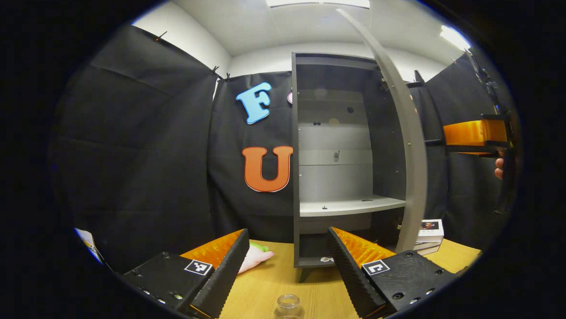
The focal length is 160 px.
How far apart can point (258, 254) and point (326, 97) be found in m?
0.848

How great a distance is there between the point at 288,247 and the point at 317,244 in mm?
302

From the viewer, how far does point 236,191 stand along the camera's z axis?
0.903 meters

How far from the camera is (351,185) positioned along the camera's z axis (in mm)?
638

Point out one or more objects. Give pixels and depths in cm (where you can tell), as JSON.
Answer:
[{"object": "dark cabinet", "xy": [298, 179], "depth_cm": 39.6}, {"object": "small clear glass bottle", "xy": [288, 306]}, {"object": "door", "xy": [411, 146], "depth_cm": 33.5}, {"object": "table", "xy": [274, 276], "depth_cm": 44.8}]

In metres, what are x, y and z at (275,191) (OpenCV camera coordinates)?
(-0.043, 0.206, 0.856)

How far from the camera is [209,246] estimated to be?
98 mm

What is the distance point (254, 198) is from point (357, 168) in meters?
0.599

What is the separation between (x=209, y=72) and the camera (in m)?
0.932

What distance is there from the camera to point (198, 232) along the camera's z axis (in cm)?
77.0

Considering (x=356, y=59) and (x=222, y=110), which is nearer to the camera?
(x=356, y=59)

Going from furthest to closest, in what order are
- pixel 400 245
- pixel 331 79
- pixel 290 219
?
1. pixel 290 219
2. pixel 331 79
3. pixel 400 245

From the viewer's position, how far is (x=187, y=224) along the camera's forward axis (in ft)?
2.369

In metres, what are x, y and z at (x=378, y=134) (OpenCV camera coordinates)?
(0.399, -0.120, 0.559)

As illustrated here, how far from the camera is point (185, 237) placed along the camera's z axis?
0.692 m

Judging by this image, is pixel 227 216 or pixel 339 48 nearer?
pixel 227 216

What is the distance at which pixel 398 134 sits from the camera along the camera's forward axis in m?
0.404

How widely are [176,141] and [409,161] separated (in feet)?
3.524
